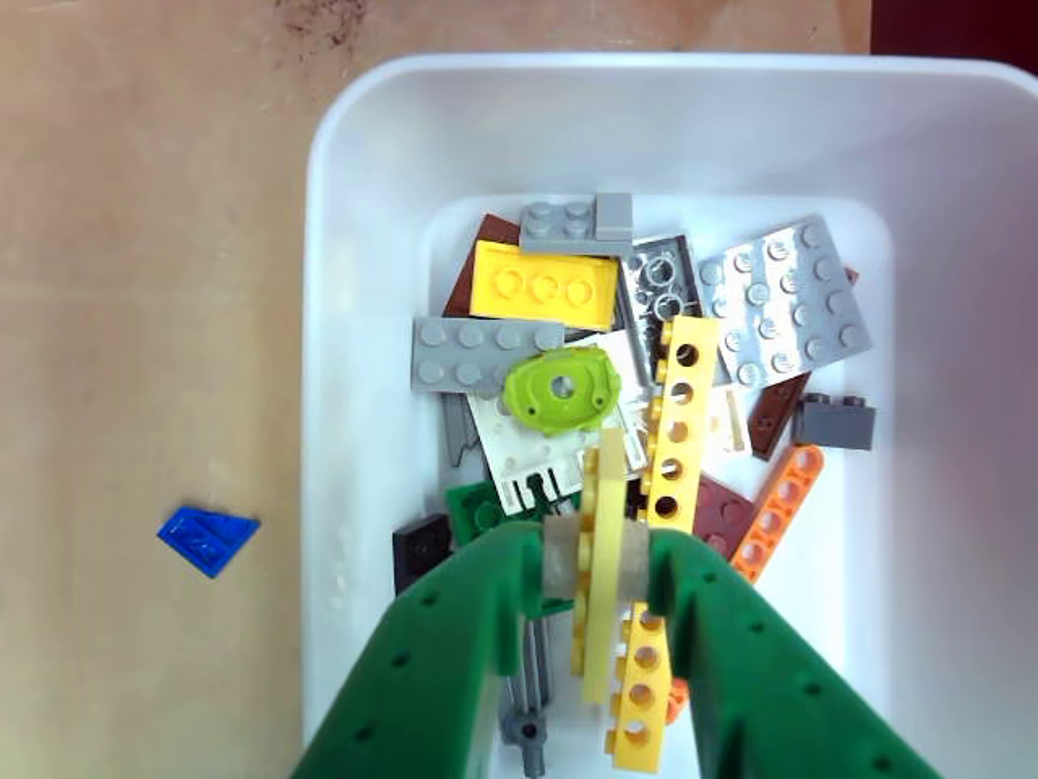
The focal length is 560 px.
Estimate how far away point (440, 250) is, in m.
0.218
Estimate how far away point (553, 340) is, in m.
0.203
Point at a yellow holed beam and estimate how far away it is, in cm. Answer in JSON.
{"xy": [678, 440], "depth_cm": 19.8}
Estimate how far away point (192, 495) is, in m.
0.243
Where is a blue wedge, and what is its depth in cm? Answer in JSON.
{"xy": [210, 539], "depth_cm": 23.8}
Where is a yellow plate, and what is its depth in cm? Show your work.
Pixel: (542, 288)
Endpoints: (471, 277), (615, 294)
Apparent span = √((615 - 471)² + (294 - 277)²) = 145 px
Physical span ≈ 5.4 cm
Distance = focal length · physical span / apparent span = 560 · 5.4 / 145 = 20.9 cm
